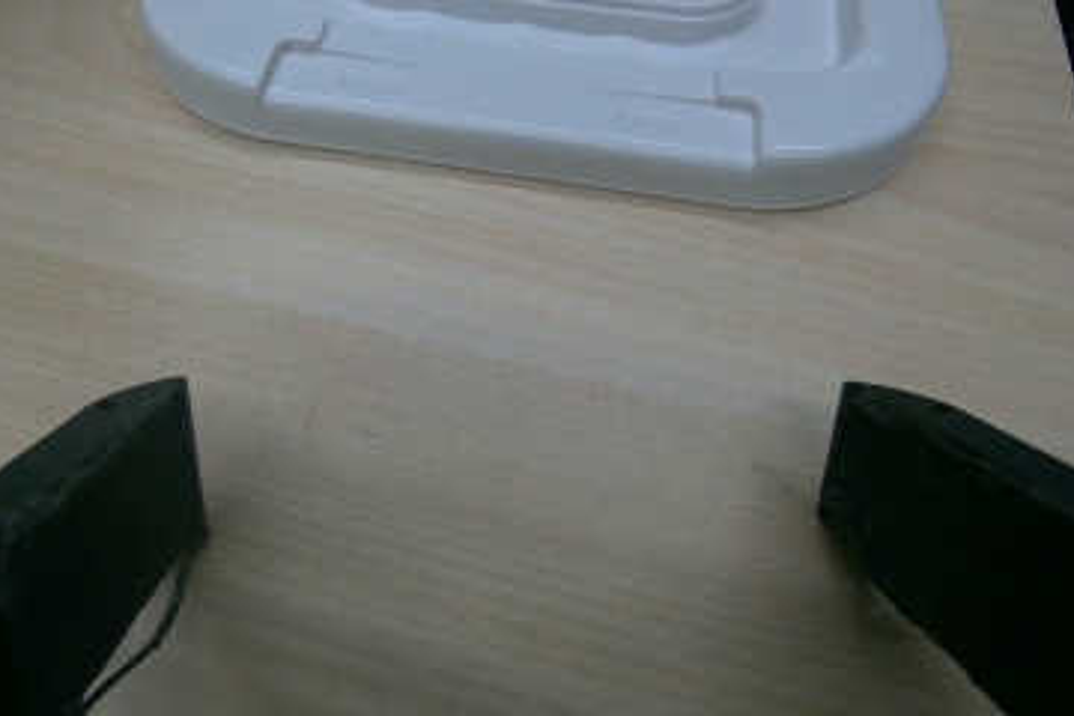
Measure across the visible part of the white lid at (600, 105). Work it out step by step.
Actual size ~ 14.6 cm
Opposite edges: (186, 105), (935, 105)
Apparent size = 935 - 186 = 749 px
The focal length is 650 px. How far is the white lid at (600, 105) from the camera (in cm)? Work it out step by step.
Distance from the camera = focal length * actual size / apparent size = 650 * 14.6 / 749 = 12.7 cm
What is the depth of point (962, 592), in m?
0.064
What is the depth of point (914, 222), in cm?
12.2
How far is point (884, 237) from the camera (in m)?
0.121
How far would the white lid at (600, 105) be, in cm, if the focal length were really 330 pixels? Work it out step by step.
Distance from the camera = focal length * actual size / apparent size = 330 * 14.6 / 749 = 6.4 cm
